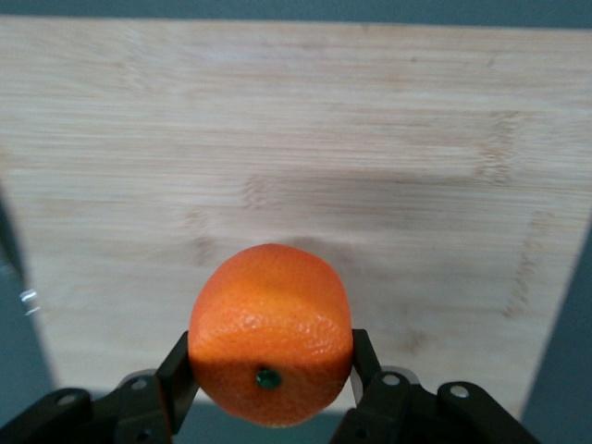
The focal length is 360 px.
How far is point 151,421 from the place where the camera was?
0.089 m

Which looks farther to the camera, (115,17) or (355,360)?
(115,17)

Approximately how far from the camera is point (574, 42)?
0.526ft

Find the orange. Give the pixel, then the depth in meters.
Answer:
(270, 333), 0.119 meters

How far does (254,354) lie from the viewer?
121 millimetres

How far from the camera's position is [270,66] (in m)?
0.171

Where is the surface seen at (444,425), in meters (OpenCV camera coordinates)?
(0.041, 0.056, 0.100)

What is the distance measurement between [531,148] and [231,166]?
15.2 centimetres

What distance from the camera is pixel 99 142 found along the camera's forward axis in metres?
0.189

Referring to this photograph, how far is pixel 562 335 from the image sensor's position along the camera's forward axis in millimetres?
225

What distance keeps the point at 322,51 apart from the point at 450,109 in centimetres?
6.8

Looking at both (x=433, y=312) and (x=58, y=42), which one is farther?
(x=433, y=312)

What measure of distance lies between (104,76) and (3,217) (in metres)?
0.110

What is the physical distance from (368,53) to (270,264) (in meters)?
0.108

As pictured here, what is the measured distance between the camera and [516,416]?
244 mm

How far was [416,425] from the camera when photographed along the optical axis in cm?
10.3

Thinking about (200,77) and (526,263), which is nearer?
(200,77)

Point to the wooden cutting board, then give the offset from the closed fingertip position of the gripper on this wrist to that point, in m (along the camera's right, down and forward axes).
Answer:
[296,185], offset (0.009, -0.084, 0.027)

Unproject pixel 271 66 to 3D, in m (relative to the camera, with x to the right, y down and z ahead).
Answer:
(-0.013, -0.076, 0.171)
